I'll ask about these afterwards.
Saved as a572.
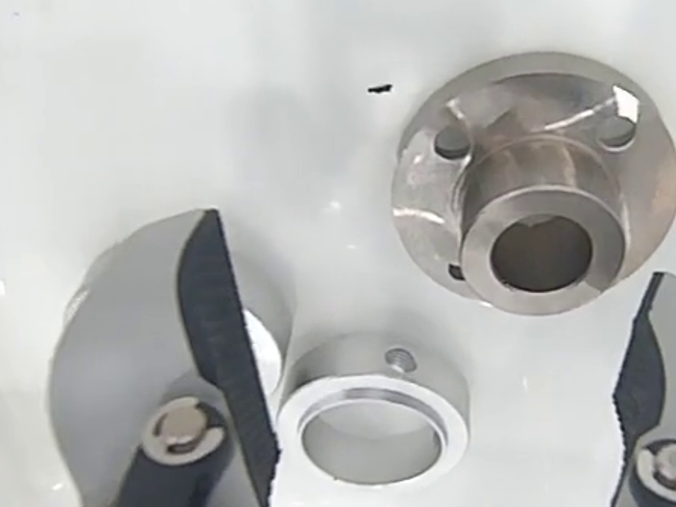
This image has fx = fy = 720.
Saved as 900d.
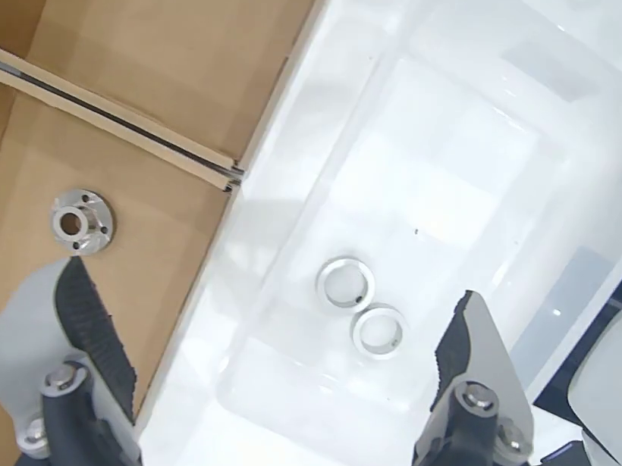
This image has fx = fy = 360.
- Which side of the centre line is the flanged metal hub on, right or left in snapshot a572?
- Right.
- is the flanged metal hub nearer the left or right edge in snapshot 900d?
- Left.
